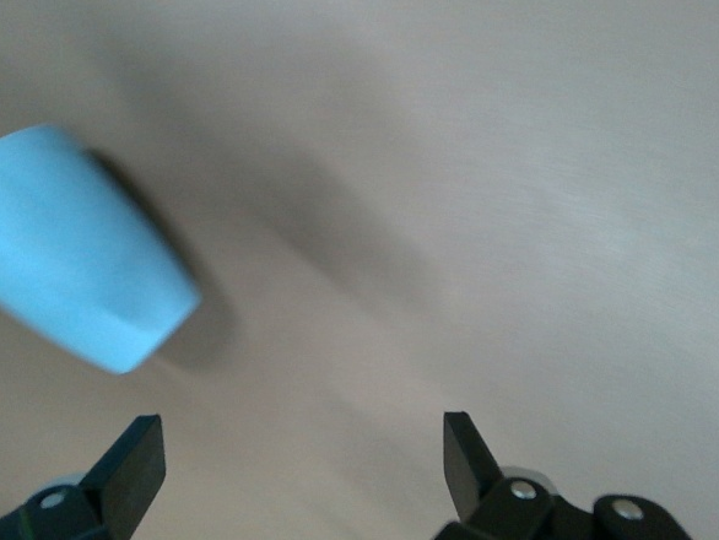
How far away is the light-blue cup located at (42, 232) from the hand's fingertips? 12.9 cm
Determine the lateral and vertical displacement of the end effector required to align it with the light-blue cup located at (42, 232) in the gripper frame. 10.7 cm left; 6.2 cm up
